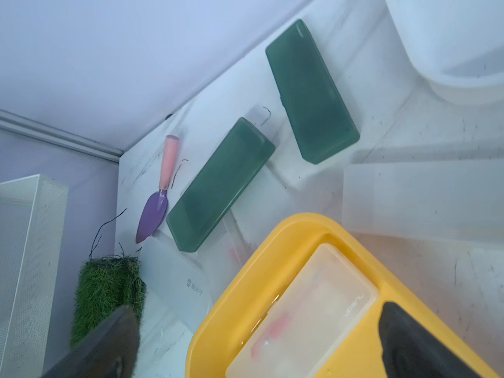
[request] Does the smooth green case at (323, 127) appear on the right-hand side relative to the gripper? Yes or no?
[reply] yes
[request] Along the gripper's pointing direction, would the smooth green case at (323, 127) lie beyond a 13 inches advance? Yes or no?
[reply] no
